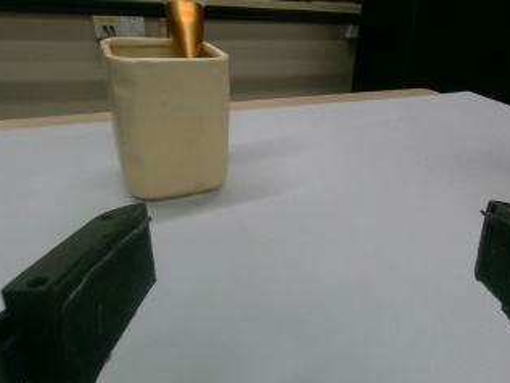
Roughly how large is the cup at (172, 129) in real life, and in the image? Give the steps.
True size ≈ 13.1 cm
Edge pixels: (162, 39), (180, 196)
Size in the image = √((180 − 162)² + (196 − 39)²) = 158 px
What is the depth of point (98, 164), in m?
0.323
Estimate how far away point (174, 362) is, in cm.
16.7
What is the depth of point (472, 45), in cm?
124.8
